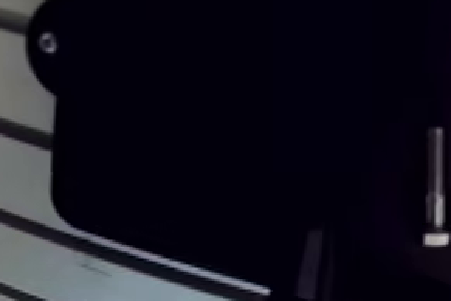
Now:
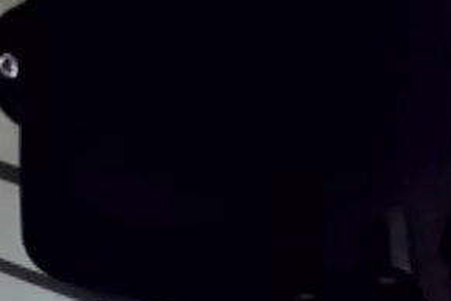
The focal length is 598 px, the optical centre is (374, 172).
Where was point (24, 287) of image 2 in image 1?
[43, 245]
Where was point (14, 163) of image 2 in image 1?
[48, 131]
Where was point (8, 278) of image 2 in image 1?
[29, 237]
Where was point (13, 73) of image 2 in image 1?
[52, 49]
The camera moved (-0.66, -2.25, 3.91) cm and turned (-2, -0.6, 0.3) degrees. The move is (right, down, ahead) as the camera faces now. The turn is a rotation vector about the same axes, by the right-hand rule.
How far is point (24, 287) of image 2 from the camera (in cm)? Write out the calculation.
In image 1: (43, 245)
Lens distortion: too large to triangulate
Depth ~ 22.2 cm
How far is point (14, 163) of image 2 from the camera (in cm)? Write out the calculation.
In image 1: (48, 131)
Lens distortion: too large to triangulate
Depth ~ 19.3 cm
